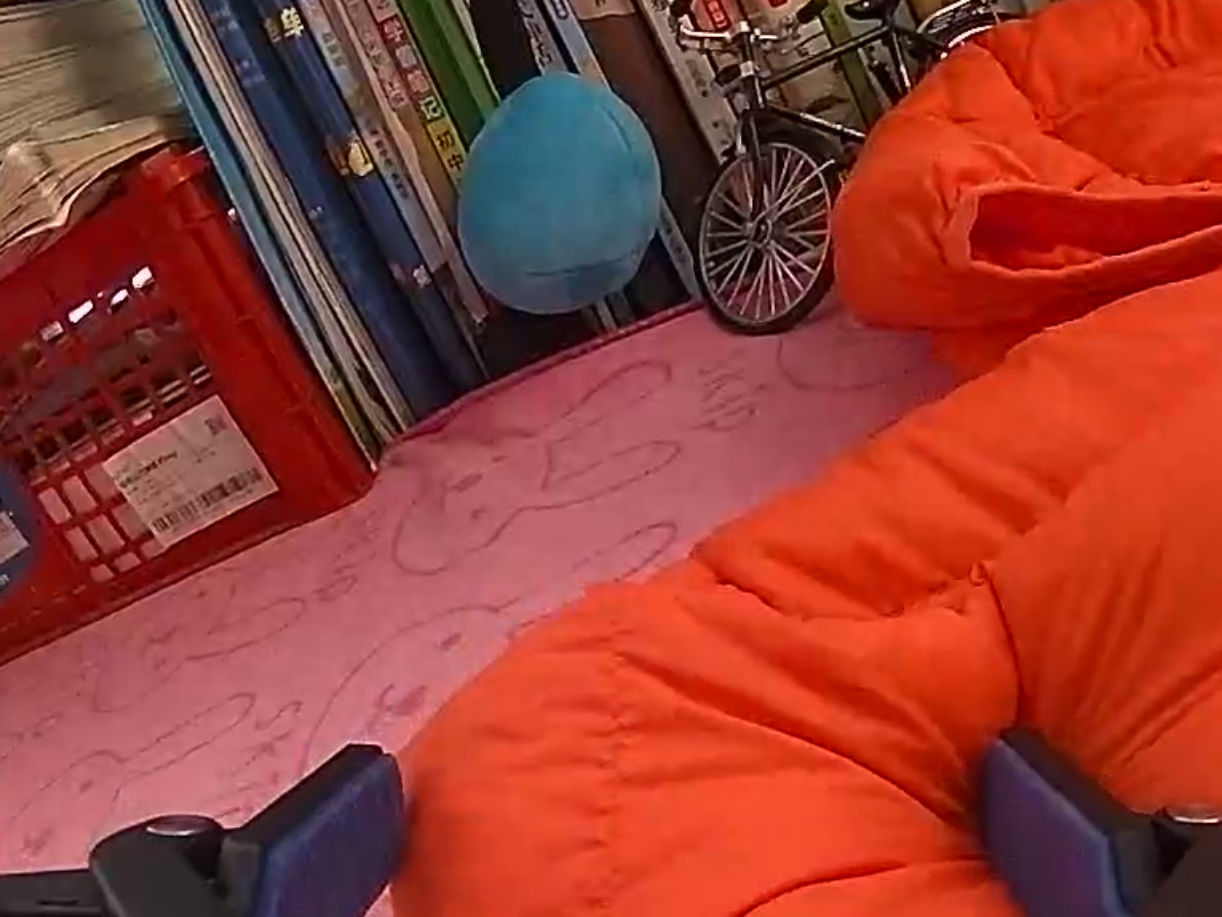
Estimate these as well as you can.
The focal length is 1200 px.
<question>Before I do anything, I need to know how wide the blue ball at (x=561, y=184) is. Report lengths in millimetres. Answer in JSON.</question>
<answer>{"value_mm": 64}</answer>
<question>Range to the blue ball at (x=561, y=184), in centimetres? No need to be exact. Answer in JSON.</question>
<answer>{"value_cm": 36}</answer>
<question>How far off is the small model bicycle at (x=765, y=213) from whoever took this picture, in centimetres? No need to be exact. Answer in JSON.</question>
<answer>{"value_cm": 37}</answer>
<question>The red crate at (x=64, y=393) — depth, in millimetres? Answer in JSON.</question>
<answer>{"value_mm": 396}</answer>
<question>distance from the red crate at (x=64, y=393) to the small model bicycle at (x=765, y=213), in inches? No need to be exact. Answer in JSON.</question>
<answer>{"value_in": 10}</answer>
